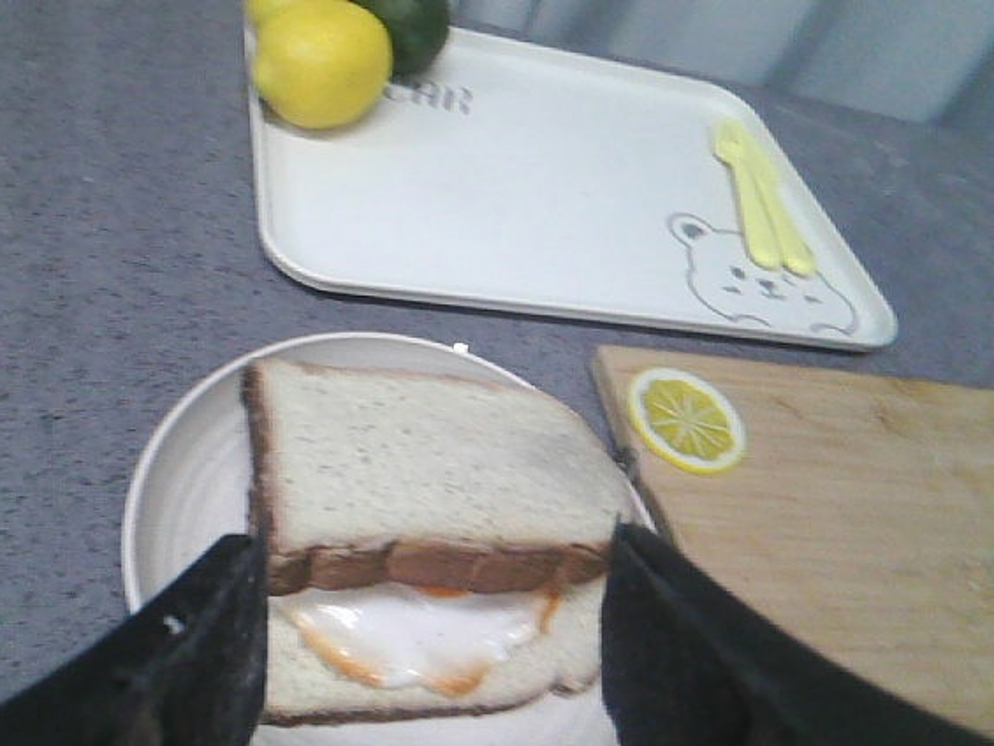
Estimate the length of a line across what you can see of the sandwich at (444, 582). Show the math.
Physical size ≈ 12.9 cm
Edge pixels: (432, 375), (453, 714)
Apparent size = √((453 − 432)² + (714 − 375)²) = 340 px
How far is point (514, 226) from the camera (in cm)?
48.9
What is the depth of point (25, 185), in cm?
40.1
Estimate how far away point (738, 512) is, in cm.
37.5
